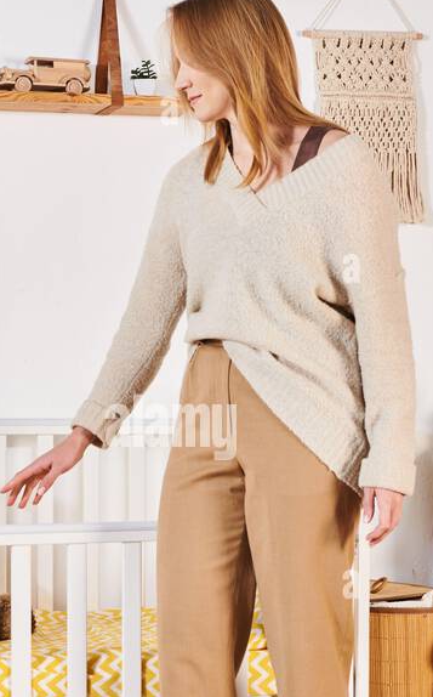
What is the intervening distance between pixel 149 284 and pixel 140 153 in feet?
2.68

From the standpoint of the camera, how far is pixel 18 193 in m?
2.91

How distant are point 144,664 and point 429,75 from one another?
1.40 m

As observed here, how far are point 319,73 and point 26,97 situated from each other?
24.4 inches

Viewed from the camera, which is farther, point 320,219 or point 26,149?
point 26,149

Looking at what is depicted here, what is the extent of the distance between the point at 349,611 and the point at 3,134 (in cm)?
123

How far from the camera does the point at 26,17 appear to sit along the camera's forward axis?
9.55ft

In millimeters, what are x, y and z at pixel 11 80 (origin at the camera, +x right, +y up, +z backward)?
(-369, 479, -2830)

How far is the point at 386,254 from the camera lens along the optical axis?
2047 millimetres

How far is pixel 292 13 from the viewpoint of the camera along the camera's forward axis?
309 centimetres

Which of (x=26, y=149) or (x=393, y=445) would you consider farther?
(x=26, y=149)

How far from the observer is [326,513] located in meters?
2.05

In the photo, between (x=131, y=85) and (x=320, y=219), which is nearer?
(x=320, y=219)

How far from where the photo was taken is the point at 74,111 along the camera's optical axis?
115 inches

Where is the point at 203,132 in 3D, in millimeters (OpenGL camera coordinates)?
(-26, 406, -2989)

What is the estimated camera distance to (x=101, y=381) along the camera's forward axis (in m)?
2.23

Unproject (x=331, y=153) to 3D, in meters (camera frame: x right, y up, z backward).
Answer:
(0.15, 0.25, -2.05)

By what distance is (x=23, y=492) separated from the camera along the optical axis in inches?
86.5

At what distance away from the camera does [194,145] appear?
118 inches

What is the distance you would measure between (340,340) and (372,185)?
207 mm

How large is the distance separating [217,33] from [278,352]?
43cm
